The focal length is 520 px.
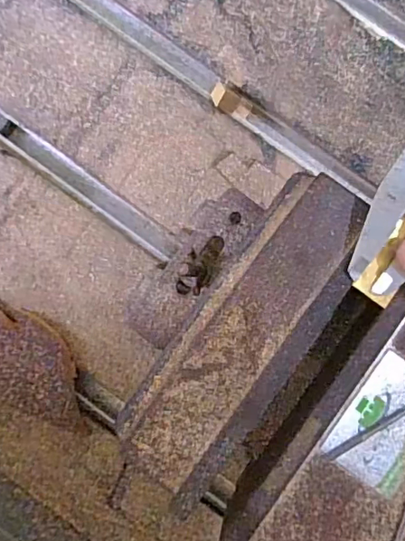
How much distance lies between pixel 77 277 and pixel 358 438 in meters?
0.198

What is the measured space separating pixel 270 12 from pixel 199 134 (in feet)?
0.302

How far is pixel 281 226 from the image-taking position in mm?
217

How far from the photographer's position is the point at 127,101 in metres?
0.334

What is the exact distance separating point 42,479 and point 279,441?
7.23 inches

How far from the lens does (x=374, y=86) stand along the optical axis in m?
0.313

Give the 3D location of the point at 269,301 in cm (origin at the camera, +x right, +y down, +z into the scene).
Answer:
(2.9, 1.3, 21.6)

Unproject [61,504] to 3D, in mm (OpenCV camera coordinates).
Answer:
(-80, 137, 333)

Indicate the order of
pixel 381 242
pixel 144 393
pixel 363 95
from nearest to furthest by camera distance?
pixel 381 242 < pixel 144 393 < pixel 363 95

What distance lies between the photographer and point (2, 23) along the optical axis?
1.133 feet

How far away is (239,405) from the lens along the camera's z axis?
21.6cm

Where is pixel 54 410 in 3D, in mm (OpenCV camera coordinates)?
(-85, 82, 334)

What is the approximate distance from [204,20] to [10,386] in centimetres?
25.3

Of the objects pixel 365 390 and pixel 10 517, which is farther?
pixel 10 517

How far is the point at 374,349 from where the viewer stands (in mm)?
208

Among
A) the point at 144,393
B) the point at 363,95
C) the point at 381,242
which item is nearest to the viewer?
the point at 381,242

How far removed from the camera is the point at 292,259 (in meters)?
0.216

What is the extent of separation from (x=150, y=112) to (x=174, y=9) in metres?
0.068

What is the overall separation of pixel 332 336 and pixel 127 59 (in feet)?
0.741

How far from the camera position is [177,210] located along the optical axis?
0.328 m

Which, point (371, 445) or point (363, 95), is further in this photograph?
point (363, 95)

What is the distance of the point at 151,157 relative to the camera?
33.2 centimetres

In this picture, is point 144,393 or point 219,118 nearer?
point 144,393
